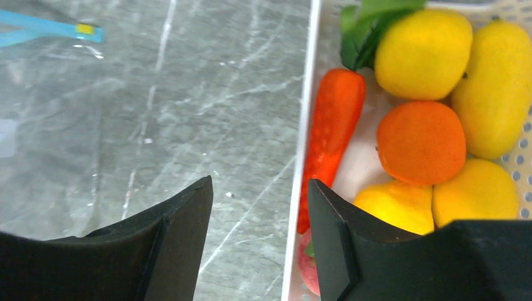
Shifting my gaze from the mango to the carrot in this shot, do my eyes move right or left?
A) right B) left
B

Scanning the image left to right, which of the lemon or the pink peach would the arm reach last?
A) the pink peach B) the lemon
B

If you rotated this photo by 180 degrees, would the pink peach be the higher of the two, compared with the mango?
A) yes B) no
A

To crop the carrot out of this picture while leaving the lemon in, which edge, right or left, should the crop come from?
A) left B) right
A

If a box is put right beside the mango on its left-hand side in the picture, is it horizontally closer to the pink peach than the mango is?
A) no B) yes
B

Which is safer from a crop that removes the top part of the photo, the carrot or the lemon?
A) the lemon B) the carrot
B

